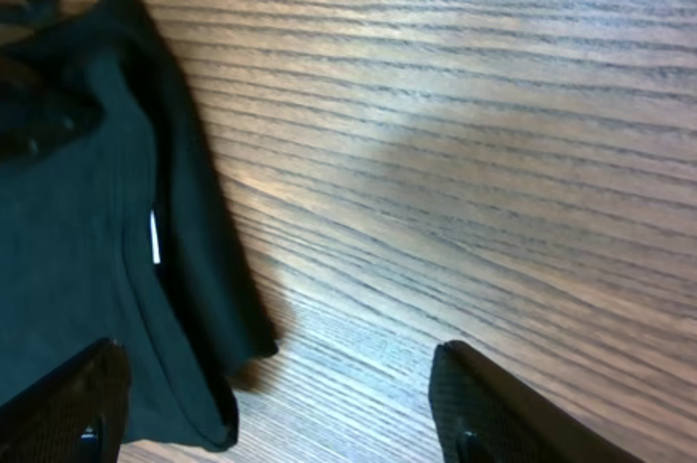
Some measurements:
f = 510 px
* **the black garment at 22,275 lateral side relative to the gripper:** left
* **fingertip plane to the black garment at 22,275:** 17.4 cm
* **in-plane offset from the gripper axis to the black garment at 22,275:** left: 15.3 cm; down: 10.3 cm
